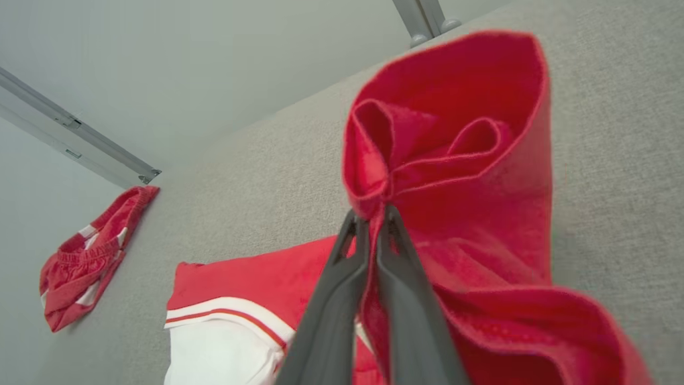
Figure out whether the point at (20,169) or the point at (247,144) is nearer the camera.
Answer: The point at (247,144)
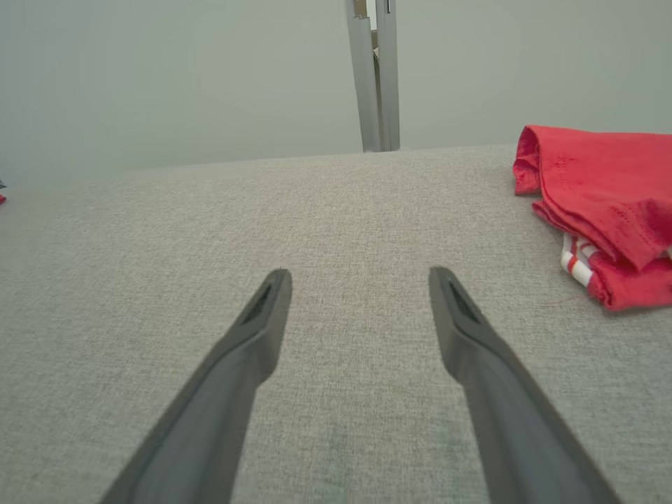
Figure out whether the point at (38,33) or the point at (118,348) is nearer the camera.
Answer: The point at (118,348)
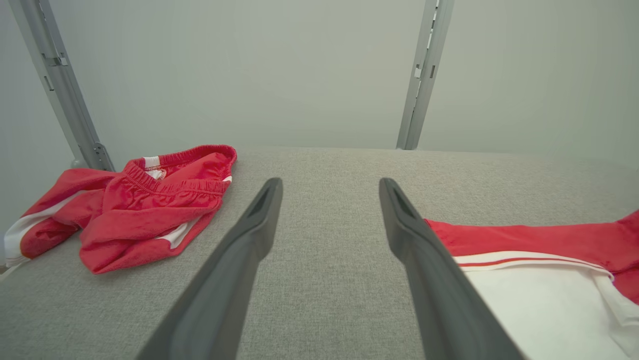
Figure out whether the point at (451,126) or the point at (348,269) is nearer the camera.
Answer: The point at (348,269)
